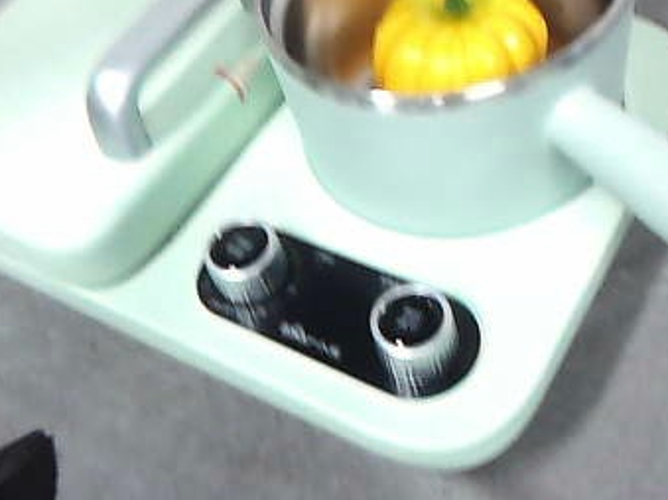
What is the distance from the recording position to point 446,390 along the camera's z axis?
0.34 meters

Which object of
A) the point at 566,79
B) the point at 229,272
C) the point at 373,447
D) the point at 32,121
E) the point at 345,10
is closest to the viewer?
the point at 566,79

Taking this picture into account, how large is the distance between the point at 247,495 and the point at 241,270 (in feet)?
0.33

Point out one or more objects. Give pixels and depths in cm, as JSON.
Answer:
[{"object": "yellow-orange pumpkin", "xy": [460, 34], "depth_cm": 38.6}, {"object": "steamer", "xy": [456, 152], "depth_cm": 34.3}]

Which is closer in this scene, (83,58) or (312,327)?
(312,327)

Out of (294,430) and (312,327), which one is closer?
(312,327)

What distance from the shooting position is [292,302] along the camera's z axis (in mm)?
385

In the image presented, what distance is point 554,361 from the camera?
13.77 inches

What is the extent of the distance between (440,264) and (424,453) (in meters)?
0.09

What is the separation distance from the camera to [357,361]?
361 mm

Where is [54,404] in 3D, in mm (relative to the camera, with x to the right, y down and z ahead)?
(-137, 76, 448)

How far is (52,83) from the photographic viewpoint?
1.491 ft

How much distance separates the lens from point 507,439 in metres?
0.34

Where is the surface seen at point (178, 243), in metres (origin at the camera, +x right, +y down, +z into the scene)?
(-0.073, -0.003, 0.420)

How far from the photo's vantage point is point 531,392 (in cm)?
33.8

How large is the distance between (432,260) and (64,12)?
0.829 feet

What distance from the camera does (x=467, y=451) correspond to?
1.098 feet

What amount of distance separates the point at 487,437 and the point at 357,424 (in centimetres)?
5.1
